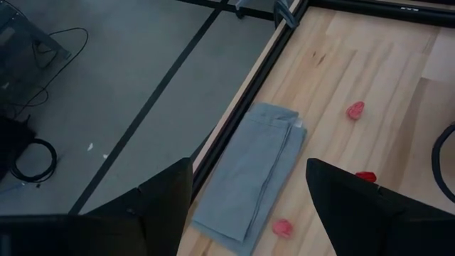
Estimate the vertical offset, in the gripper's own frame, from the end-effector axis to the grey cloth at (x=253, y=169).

Down by 14.2 cm.

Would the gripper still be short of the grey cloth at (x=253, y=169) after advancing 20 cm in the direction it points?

Yes.

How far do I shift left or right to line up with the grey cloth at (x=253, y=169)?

Right by 3.0 cm.

